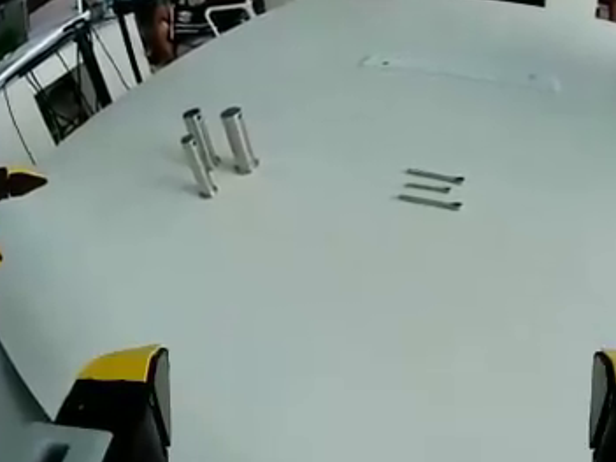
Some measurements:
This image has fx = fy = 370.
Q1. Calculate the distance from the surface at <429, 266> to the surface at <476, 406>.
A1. 10.6 centimetres

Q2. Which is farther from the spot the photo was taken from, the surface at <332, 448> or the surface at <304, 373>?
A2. The surface at <304, 373>

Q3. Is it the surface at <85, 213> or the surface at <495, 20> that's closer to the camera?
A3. The surface at <85, 213>

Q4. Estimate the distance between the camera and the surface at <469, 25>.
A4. 62.6 centimetres

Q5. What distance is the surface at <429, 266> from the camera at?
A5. 25.0 centimetres

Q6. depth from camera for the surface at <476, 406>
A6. 17.6 centimetres

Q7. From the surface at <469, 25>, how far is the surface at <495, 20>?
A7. 8.8 centimetres

